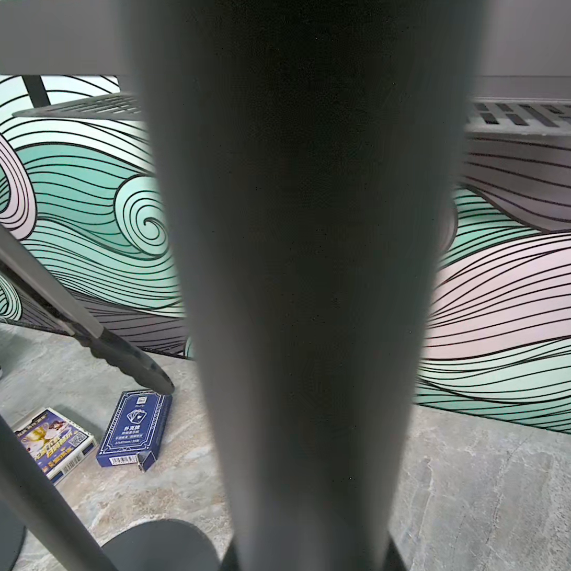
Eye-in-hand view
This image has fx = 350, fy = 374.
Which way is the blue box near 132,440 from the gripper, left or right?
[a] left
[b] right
a
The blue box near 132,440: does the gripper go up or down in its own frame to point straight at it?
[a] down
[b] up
a
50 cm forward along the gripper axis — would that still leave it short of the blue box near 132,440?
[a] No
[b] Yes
a
